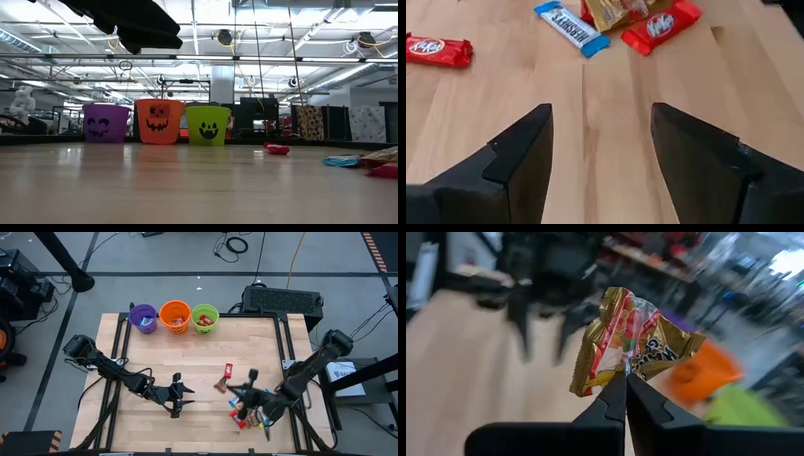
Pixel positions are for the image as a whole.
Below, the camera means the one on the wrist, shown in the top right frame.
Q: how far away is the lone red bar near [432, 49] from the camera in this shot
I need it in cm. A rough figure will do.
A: 32
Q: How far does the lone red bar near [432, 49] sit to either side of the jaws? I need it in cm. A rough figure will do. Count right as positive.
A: -15
